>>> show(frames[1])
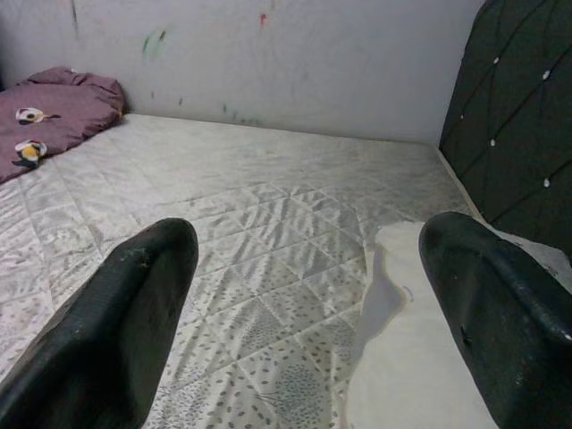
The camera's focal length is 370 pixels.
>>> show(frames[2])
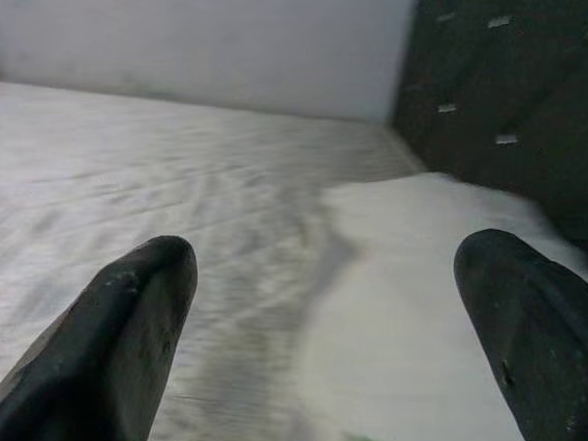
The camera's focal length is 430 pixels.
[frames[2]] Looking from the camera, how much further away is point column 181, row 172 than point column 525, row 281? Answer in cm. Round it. roughly 78 centimeters
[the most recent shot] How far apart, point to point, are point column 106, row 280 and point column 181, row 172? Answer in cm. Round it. roughly 81 centimeters
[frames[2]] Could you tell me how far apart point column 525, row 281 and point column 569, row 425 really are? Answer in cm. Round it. roughly 2 centimeters
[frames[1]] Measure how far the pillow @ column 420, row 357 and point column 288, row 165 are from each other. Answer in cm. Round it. roughly 79 centimeters
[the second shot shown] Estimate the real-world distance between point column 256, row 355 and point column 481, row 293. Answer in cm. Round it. roughly 40 centimeters
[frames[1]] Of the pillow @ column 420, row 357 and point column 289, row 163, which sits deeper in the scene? point column 289, row 163
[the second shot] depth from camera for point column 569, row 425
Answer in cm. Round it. roughly 6 centimeters
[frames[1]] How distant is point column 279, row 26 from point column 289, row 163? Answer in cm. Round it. roughly 50 centimeters
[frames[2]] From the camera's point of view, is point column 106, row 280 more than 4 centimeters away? yes
